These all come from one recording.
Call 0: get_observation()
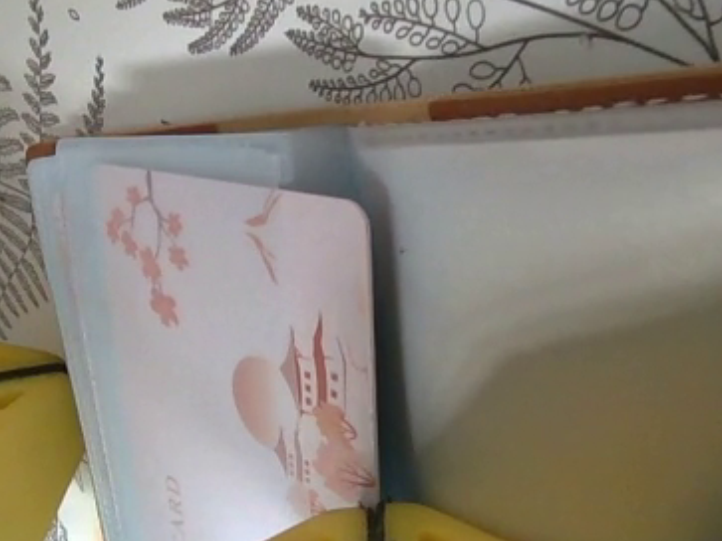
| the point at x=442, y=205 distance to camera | 0.083 m |
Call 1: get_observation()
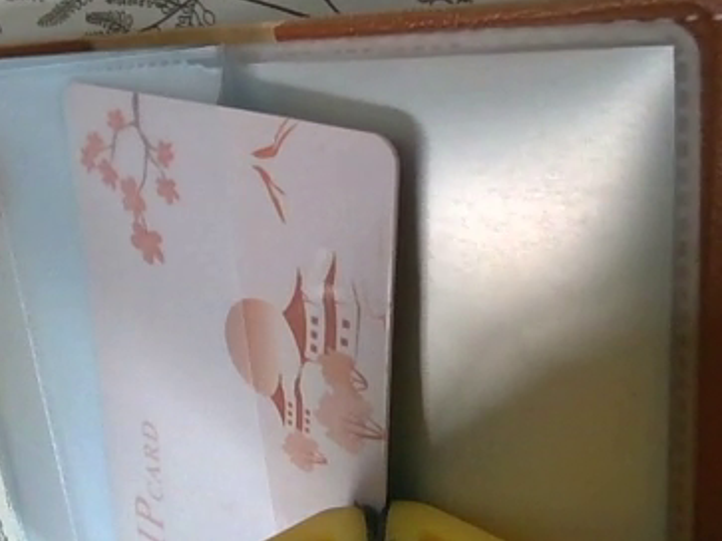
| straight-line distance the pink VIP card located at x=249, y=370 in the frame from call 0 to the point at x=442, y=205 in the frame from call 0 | 0.036 m |
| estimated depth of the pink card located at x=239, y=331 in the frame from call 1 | 0.096 m |
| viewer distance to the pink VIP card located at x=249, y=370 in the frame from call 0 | 0.102 m |
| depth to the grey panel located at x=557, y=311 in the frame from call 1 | 0.074 m |
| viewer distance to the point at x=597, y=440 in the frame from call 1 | 0.076 m |
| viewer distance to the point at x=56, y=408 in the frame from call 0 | 0.149 m |
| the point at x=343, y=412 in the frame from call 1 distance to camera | 0.090 m |
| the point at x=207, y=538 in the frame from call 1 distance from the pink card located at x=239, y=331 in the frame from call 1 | 0.037 m |
